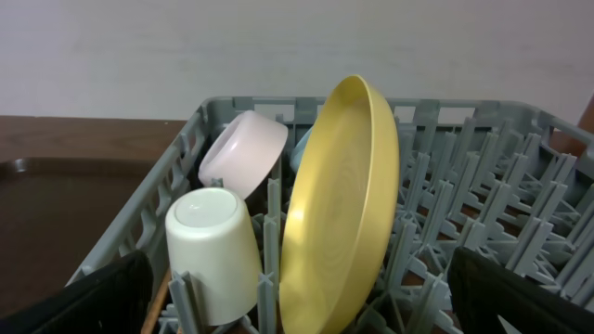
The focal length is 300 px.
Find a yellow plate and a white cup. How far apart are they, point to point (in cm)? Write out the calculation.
Yellow plate: pixel (343, 198), depth ≈ 24.5 cm
White cup: pixel (211, 237), depth ≈ 19.3 cm
Offset in the image plane ≈ 9.6 cm
Depth offset = 24.5 − 19.3 = 5.2 cm
Total distance = √(offset in the image plane² + depth offset²) = √(9.6² + 5.2²) = 10.9 cm
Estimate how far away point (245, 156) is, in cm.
29.7
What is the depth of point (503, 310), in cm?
7.1
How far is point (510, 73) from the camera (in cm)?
55.5
